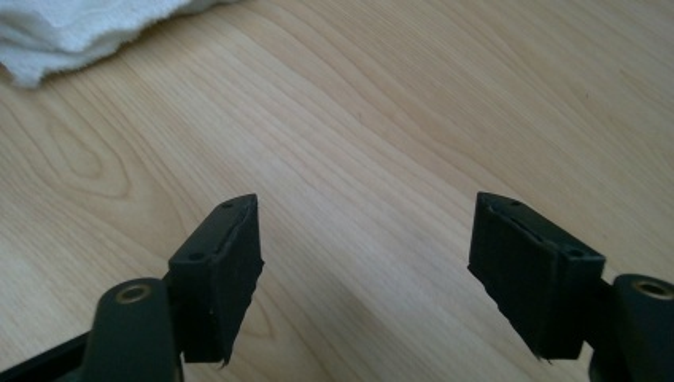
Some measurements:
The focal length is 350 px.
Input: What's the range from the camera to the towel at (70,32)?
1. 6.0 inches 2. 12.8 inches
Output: 1.
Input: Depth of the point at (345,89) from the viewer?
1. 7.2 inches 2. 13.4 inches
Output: 1.
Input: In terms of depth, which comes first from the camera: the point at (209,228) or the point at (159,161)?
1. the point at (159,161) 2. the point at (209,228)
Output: 2.
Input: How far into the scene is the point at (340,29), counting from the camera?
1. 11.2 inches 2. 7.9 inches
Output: 2.
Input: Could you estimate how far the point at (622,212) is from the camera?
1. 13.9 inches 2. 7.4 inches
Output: 2.
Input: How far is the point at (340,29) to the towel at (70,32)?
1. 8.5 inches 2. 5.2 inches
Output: 2.
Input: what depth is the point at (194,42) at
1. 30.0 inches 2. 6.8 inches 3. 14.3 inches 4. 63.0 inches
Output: 2.
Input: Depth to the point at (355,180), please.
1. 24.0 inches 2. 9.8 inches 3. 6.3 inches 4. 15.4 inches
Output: 3.
